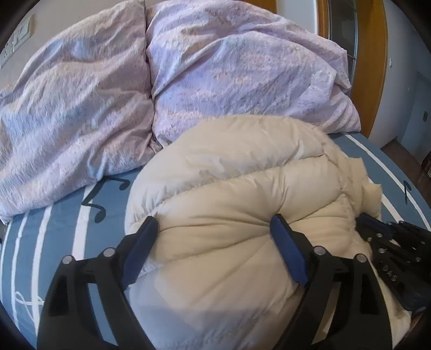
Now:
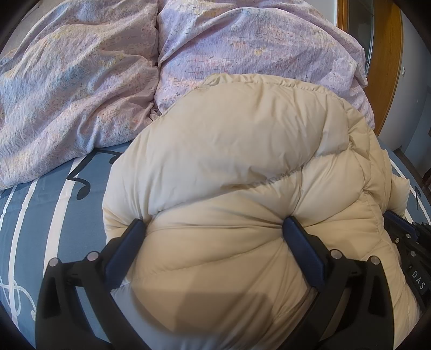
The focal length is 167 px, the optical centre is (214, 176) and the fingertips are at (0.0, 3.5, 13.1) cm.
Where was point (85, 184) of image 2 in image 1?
[101, 209]
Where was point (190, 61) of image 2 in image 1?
[180, 94]
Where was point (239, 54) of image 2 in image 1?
[223, 85]
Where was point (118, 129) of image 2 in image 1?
[124, 160]
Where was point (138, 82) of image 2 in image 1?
[136, 116]
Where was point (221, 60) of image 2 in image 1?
[207, 93]
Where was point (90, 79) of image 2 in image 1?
[93, 116]
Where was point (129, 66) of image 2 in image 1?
[127, 102]
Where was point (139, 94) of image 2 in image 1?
[138, 127]
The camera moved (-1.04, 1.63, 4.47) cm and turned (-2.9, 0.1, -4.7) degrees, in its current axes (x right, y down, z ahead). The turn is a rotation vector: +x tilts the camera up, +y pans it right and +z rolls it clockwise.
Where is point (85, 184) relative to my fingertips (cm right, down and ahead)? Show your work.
Same point in image 1: (101, 209)
Lens distortion: too large to triangulate
Depth ≈ 18.3 cm
Right of the camera ≈ -18.2 cm
Down from the camera ≈ 1.1 cm
Offset = (right, down, depth) - fingertips = (-18.2, 1.1, 18.3) - (0.0, 3.5, 13.1) = (-18.2, -2.4, 5.2) cm
Between the fingers? no
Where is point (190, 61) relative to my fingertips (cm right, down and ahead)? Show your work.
Same point in image 1: (180, 94)
Lens distortion: too large to triangulate
Depth ≈ 20.7 cm
Right of the camera ≈ -3.8 cm
Down from the camera ≈ -17.6 cm
Offset = (right, down, depth) - fingertips = (-3.8, -17.6, 20.7) - (0.0, 3.5, 13.1) = (-3.8, -21.1, 7.6) cm
Between the fingers? no
